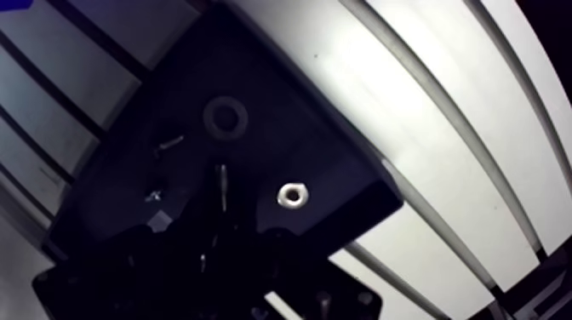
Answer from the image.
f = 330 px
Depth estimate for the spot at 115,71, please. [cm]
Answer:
That's 16 centimetres.
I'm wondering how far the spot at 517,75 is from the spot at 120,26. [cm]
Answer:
Approximately 23 centimetres.
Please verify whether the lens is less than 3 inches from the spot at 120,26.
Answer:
No
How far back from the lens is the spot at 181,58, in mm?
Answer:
It's about 151 millimetres away.
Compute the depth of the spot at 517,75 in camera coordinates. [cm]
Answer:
15 centimetres from the camera.
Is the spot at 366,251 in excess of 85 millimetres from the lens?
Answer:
Yes
